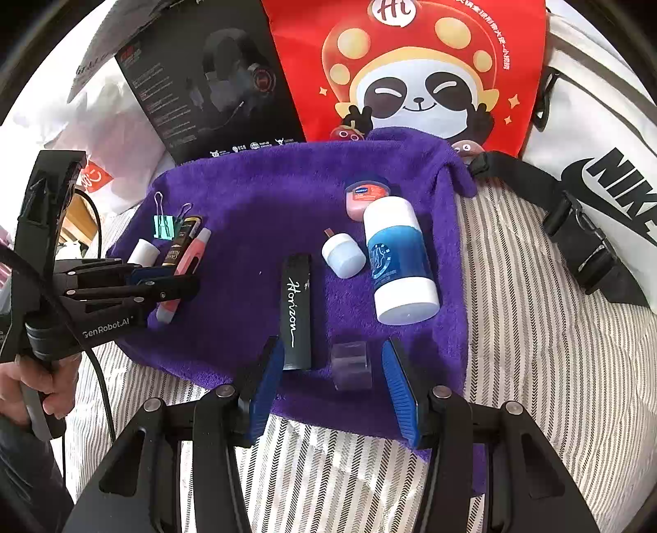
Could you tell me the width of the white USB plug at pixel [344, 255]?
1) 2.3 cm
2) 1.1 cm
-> 1) 2.3 cm
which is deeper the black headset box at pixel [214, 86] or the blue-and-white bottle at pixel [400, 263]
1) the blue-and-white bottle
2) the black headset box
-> 2) the black headset box
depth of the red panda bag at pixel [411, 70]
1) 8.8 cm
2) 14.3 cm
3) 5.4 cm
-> 2) 14.3 cm
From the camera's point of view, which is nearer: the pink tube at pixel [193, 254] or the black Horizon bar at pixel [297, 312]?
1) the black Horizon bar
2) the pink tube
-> 1) the black Horizon bar
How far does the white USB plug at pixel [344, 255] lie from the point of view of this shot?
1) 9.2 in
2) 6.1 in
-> 2) 6.1 in
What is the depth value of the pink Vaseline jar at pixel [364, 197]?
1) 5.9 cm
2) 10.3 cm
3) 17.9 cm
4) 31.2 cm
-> 3) 17.9 cm
